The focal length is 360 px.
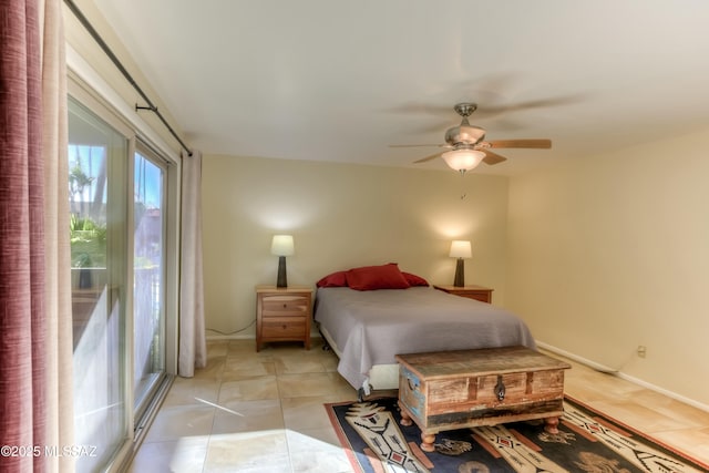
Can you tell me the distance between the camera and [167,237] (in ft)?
10.7

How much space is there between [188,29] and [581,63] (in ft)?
6.67

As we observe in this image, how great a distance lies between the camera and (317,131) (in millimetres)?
3340

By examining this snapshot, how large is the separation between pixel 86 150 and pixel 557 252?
182 inches

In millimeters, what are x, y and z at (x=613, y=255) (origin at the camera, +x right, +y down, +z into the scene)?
(2649, 193, 3719)

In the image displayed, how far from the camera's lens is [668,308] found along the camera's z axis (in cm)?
323

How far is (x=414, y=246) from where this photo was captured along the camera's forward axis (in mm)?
5004

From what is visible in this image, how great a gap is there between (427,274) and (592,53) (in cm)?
352

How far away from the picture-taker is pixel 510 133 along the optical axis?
128 inches

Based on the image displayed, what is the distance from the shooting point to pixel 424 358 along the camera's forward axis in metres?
2.57

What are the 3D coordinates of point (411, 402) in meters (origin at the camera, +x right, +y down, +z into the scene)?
(0.38, 1.11, 2.43)

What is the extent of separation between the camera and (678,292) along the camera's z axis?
316cm

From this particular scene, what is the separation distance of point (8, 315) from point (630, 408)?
12.5 ft

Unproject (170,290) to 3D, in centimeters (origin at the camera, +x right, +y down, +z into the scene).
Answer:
(-166, 49, 328)

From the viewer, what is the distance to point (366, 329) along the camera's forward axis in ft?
9.04

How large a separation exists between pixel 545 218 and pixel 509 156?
3.51 ft

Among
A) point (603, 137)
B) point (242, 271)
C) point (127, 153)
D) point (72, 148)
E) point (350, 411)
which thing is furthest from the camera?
point (242, 271)

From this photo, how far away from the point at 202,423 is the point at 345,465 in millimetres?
1068

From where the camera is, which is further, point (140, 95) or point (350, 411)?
point (350, 411)

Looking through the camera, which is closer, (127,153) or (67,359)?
(67,359)

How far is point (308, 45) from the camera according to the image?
6.14ft

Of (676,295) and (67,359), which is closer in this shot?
(67,359)

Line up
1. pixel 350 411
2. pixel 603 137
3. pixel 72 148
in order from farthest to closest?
pixel 603 137 > pixel 350 411 > pixel 72 148
